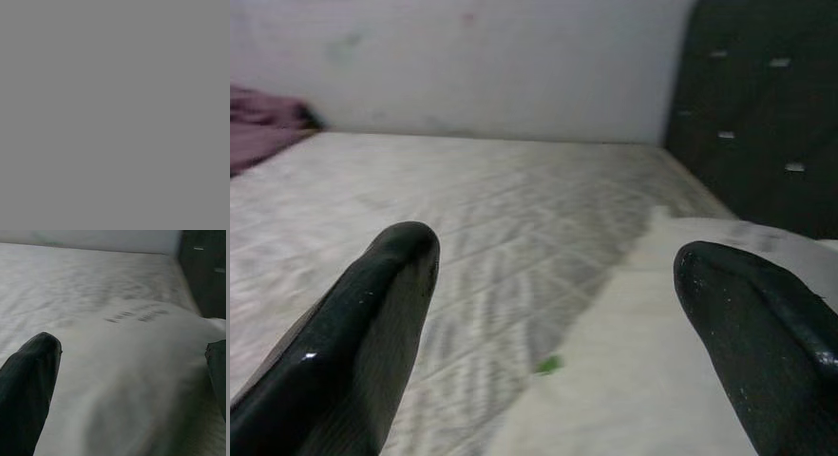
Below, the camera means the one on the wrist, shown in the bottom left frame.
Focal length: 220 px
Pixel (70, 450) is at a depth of 24.6 centimeters.
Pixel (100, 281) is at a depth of 97.1 centimeters.
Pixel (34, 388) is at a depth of 7.3 centimeters.
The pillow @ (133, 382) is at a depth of 32.3 centimeters.
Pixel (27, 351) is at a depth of 7.8 centimeters.
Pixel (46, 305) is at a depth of 79.6 centimeters.
